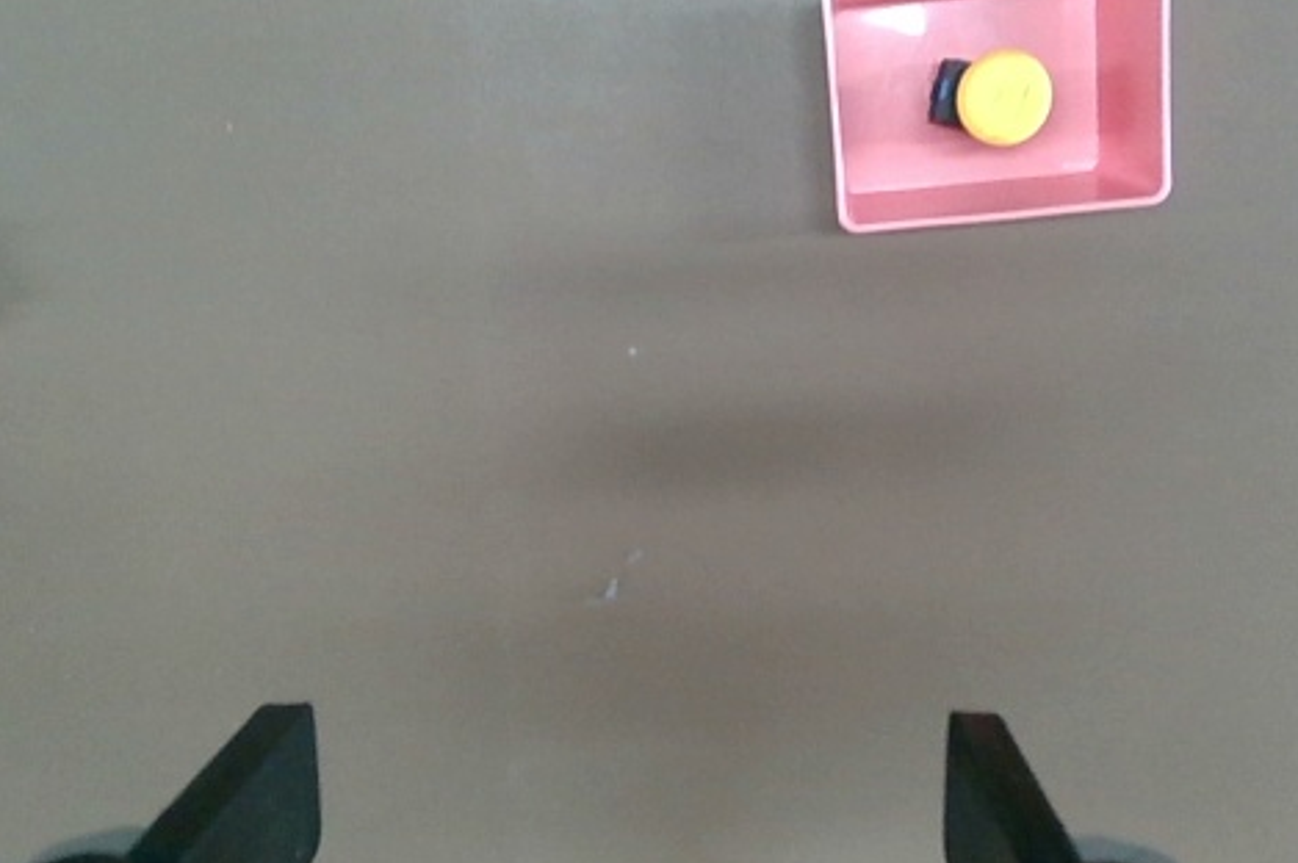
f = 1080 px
### Find the true width of the yellow button. In metres, please. Digits only.
0.038

### Of the pink box and the yellow button, which is a longer way from the camera?
pink box

### what is distance between the yellow button at pixel 1003,89 and the pink box at pixel 1072,6
In metres, please. Digits only.
0.104

